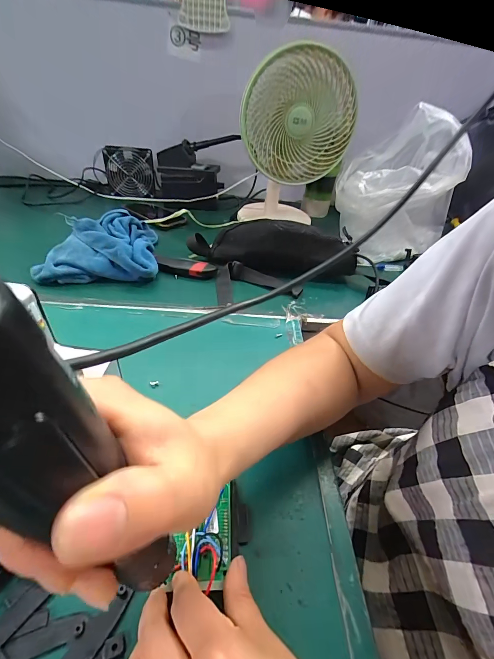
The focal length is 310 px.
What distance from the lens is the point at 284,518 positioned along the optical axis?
0.264 meters

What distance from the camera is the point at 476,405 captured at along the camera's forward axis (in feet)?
0.791

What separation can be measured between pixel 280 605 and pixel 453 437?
18.3 cm

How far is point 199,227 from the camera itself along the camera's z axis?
2.453ft

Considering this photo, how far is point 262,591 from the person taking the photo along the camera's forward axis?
0.740 feet

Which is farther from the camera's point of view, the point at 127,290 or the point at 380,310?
the point at 127,290

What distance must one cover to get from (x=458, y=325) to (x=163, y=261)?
486 millimetres

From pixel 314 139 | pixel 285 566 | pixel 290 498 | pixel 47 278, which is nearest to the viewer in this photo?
pixel 285 566

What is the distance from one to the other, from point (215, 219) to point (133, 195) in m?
0.245

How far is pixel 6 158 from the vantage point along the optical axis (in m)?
0.886

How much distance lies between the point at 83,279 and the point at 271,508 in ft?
1.498

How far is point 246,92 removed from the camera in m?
0.558

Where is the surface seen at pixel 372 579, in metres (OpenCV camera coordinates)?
(0.132, 0.262, 0.321)

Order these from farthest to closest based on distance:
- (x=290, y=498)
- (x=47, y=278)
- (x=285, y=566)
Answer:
(x=47, y=278) > (x=290, y=498) > (x=285, y=566)

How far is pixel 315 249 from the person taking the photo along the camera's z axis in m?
0.575

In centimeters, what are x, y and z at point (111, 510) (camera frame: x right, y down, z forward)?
(-3.6, 4.8, 8.2)

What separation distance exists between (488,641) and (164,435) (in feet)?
0.914

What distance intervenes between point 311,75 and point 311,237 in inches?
12.63

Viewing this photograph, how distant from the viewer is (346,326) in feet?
0.982

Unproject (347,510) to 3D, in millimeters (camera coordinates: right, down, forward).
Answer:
(127, 229, 387)

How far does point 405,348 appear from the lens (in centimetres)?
26.3

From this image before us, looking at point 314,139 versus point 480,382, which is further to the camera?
point 314,139

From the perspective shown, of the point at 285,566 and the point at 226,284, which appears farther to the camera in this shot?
the point at 226,284
